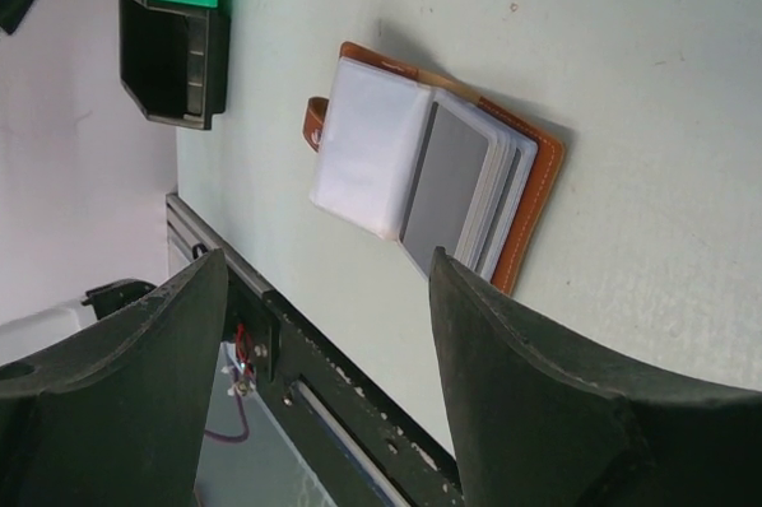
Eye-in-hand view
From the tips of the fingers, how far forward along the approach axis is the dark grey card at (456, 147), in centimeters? 10.7 centimeters in the pointing direction.
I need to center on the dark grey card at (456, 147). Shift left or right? Right, no doubt.
